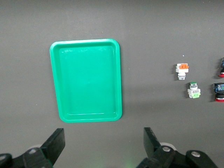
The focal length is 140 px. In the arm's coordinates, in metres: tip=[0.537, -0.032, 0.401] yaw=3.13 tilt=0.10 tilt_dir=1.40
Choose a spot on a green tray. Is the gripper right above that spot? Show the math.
Green tray: pixel (85, 80)
Spot straight below the gripper: (112, 81)
Error right in the image ≈ -0.107 m
Error up in the image ≈ 0.009 m
Image right, in the arm's axes = (cos(yaw), sin(yaw)) = (cos(3.13), sin(3.13)) = (-1.000, 0.012)
Image up, in the arm's axes = (-sin(yaw), cos(yaw)) = (-0.012, -1.000)
Move = error right × image right + error up × image up = -0.107 × (-1.000, 0.012) + 0.009 × (-0.012, -1.000) = (0.107, -0.010) m
Goal = tip + move = (0.537, -0.032) + (0.107, -0.010) = (0.644, -0.042) m
Length of the move = √(0.107² + (-0.010)²) = 0.107 m
Lined up (within 0.02 m)? 0.107 ≥ 0.02, so no
